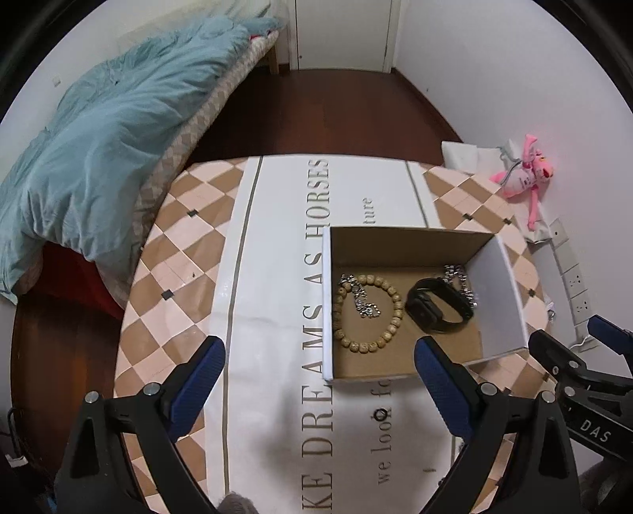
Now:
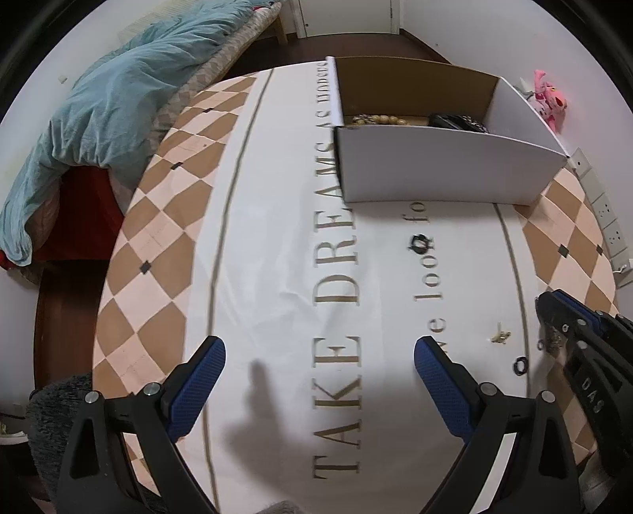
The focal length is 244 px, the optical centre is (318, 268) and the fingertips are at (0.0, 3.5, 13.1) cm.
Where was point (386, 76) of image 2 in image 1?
[380, 241]
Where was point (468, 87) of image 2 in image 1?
[455, 242]
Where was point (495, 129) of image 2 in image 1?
[474, 281]
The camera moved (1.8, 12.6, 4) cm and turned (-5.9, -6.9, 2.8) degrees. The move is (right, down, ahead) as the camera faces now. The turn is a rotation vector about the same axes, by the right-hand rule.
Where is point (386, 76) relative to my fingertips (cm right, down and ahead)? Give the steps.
Match in image 1: (380, 241)
Lens distortion: too large to triangulate
Depth by eye: about 16.3 cm
Right of the camera: about 6.2 cm
Down from the camera: about -17.5 cm
Offset = (right, down, depth) - fingertips = (6.2, -17.5, 16.3) - (0.0, 3.5, 13.1) = (6.2, -21.0, 3.2) cm
Between the fingers? no
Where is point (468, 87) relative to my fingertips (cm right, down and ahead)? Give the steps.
Match in image 1: (455, 242)
Lens distortion: too large to triangulate
Depth by eye: about 15.5 cm
Right of the camera: about 14.8 cm
Down from the camera: about -18.0 cm
Offset = (right, down, depth) - fingertips = (14.8, -18.0, 15.5) - (0.0, 3.5, 13.1) = (14.8, -21.5, 2.4) cm
Between the fingers? no
